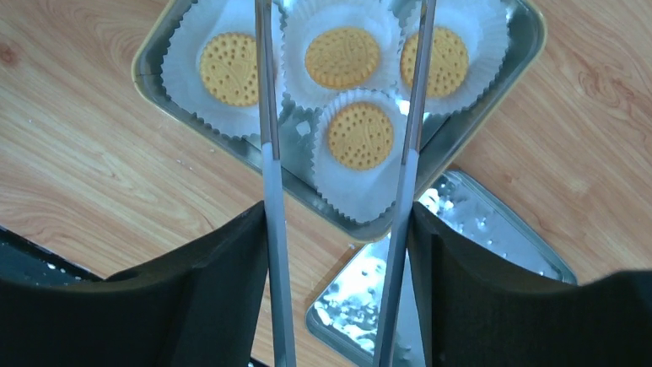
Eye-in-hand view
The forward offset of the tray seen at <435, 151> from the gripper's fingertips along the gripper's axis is 93mm.
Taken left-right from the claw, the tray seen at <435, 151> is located 64mm to the right.
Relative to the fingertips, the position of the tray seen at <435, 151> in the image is higher.
